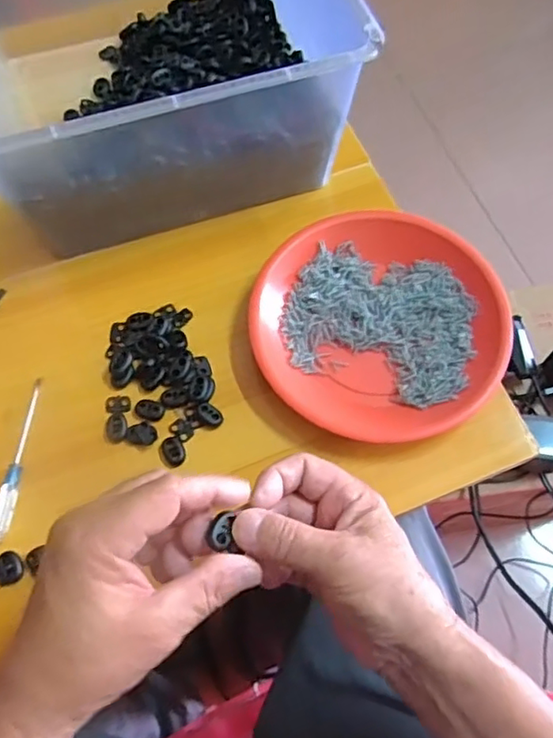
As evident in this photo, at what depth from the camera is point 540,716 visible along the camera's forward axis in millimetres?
290

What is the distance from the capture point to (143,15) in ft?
2.03

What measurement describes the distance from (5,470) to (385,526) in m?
0.28

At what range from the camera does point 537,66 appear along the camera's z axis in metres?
1.64

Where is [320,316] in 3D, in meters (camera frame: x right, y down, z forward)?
(0.035, -0.041, 0.478)

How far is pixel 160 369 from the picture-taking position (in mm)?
462

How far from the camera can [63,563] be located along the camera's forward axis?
0.27 meters

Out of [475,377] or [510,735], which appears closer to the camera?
[510,735]

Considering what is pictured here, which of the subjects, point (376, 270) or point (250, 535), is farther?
point (376, 270)

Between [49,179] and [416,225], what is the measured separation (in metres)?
0.28

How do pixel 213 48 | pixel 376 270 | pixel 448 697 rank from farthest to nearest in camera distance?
pixel 213 48 → pixel 376 270 → pixel 448 697

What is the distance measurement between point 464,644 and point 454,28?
1.76m

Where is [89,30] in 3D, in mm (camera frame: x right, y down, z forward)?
(-182, -332, 621)

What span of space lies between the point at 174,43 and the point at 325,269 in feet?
0.93

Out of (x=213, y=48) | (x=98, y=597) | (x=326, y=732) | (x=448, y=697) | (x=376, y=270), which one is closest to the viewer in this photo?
(x=98, y=597)

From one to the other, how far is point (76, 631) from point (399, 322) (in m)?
0.32

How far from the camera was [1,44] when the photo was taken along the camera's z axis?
611 millimetres

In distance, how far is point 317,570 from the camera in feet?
0.97

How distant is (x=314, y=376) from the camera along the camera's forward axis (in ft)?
1.50

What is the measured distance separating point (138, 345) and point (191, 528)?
191 mm

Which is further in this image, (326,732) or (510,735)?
(326,732)

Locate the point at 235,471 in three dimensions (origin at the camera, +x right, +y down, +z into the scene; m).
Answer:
(-0.030, 0.076, 0.444)

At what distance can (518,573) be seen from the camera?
2.829 feet
